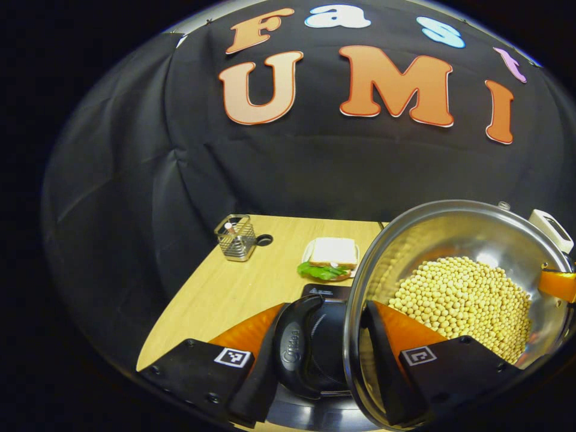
Looking at this photo, what's the depth of the spot at column 450, row 270? Roughly is fine. Spell it out.

fifteen centimetres

Judging from the image, how far is the spot at column 239, row 337 from the spot at column 411, row 279? Roughly is fine. Spell it out.

eighteen centimetres

What is the distance between the camera and the spot at column 239, row 337? Roughly is fine. Spell it out.

nine centimetres

What is the direct line distance between the spot at column 444, row 207 and the spot at column 450, row 270? Roughly is fine. Spell it out.

nine centimetres

Guess how far the spot at column 434, row 336 is from the lens. Roughly is fine. Spell it out.

six centimetres

Q: distance between the spot at column 434, row 336 and the spot at column 405, row 285? Roughly is fine. Spell it out.

eleven centimetres

